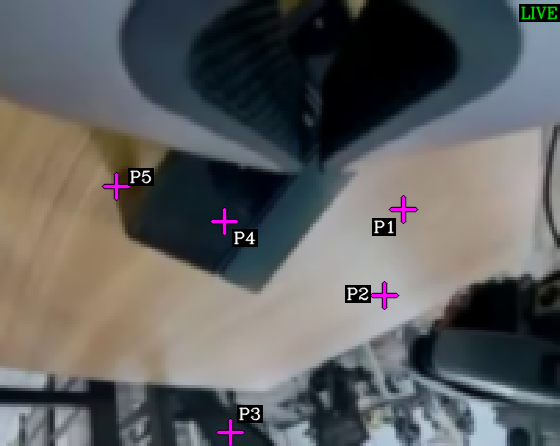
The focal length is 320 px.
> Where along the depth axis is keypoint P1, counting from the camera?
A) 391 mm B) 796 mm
A
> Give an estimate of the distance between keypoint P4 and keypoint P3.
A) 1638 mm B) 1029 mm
A
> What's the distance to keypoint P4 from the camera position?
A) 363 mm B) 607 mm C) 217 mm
C
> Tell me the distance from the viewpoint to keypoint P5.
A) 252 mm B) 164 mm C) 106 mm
A
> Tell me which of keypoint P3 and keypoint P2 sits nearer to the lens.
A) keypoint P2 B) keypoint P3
A
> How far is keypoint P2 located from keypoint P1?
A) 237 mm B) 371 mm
A
